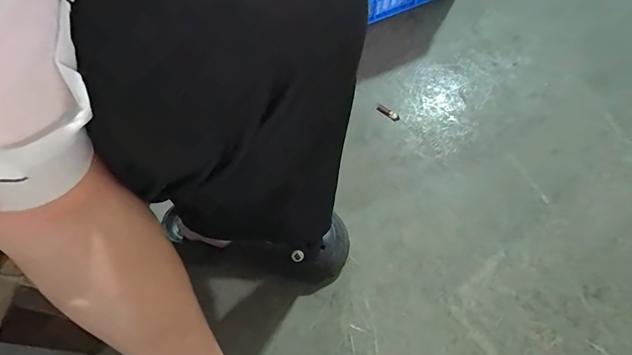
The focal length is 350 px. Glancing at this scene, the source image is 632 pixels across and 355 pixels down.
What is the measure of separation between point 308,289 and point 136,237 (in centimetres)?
31.5

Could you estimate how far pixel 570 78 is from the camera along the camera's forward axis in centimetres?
61.5

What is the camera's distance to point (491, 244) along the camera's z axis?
538 millimetres

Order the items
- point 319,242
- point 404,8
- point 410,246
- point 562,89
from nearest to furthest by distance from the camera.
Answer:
point 319,242 < point 410,246 < point 562,89 < point 404,8

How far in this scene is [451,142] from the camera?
600 millimetres

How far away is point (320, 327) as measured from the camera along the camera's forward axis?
506 mm

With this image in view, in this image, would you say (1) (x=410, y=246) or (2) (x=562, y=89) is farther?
(2) (x=562, y=89)

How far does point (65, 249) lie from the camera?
0.713ft

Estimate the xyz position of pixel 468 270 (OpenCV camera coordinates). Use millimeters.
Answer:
(227, 139, 527)

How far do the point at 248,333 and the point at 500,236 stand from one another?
40.7cm

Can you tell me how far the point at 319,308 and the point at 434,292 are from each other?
0.558ft

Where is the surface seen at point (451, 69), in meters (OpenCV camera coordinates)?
(0.251, -0.201, 0.658)

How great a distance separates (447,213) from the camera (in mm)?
567

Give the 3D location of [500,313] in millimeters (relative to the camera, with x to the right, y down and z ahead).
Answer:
(264, 194, 506)

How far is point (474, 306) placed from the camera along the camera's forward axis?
510mm

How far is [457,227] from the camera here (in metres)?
0.556

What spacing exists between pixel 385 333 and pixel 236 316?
0.217 meters

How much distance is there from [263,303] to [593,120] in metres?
0.610

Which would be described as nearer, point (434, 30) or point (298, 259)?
point (298, 259)

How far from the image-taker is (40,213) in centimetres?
20.1

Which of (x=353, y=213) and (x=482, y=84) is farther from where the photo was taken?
(x=482, y=84)

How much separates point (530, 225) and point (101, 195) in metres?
0.573

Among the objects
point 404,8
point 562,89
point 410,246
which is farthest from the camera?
point 404,8
